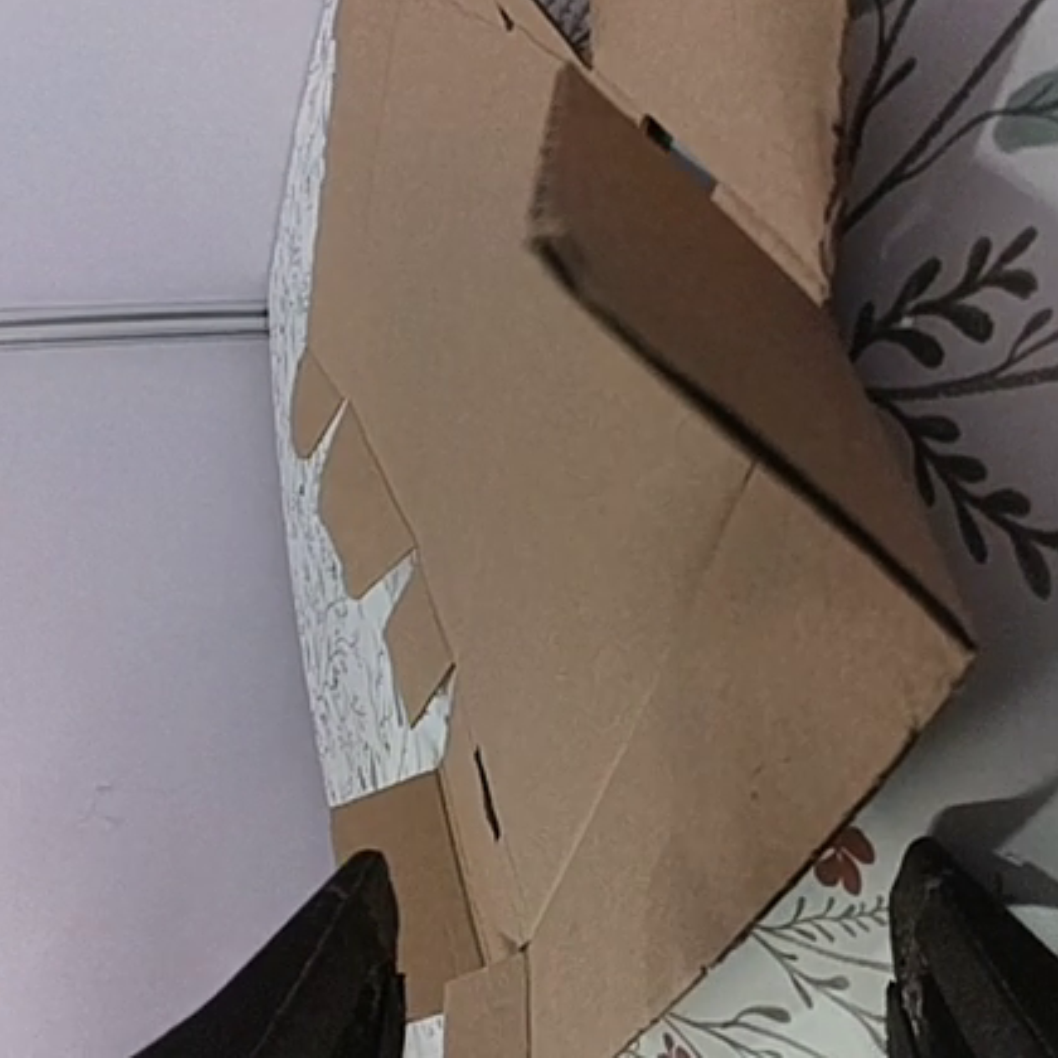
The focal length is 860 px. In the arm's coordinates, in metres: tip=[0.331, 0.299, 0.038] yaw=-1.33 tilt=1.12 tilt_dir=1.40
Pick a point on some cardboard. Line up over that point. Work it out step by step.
Cardboard: at (575, 384)
Spot straight below the gripper: (689, 876)
Gap right in the picture ≈ -0.072 m
Gap up in the picture ≈ 0.060 m
Picture right, in the arm's axes = (cos(yaw), sin(yaw)) = (cos(-1.33), sin(-1.33)) = (0.238, -0.971)
Picture up, in the arm's axes = (-sin(yaw), cos(yaw)) = (0.971, 0.238)
Move = gap right × picture right + gap up × picture up = -0.072 × (0.238, -0.971) + 0.060 × (0.971, 0.238) = (0.041, 0.084) m
Goal = tip + move = (0.331, 0.299) + (0.041, 0.084) = (0.372, 0.383) m
Distance to move = √(0.041² + 0.084²) = 0.093 m
Lined up before the move (within 0.02 m)? 0.093 ≥ 0.02, so no
